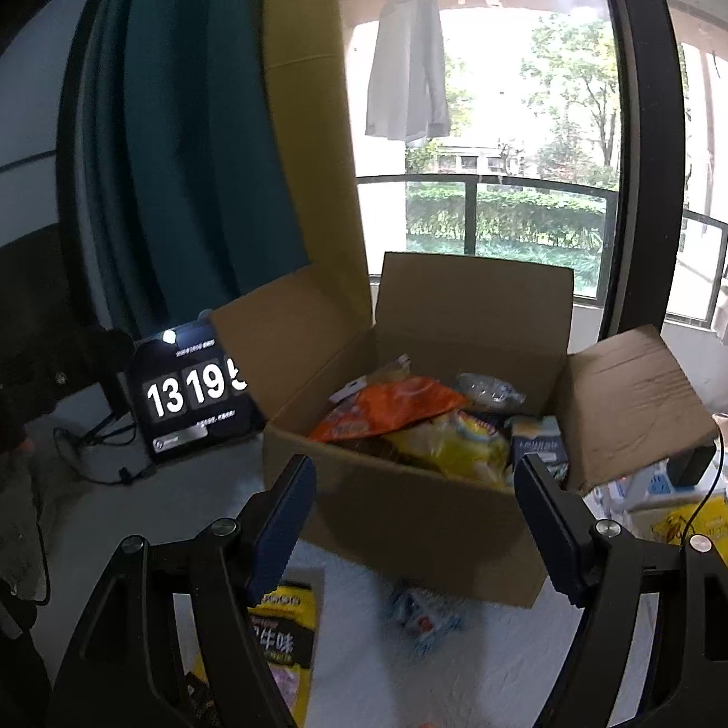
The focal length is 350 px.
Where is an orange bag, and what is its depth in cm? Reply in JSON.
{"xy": [392, 409], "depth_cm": 32.8}
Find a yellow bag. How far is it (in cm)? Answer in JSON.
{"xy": [454, 442], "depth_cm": 29.7}
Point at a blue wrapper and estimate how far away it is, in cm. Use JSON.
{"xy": [425, 610], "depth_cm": 23.0}
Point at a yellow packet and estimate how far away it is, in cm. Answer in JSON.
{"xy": [285, 633], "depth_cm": 21.0}
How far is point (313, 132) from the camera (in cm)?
30.6
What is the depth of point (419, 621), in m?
0.221
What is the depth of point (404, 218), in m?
1.813
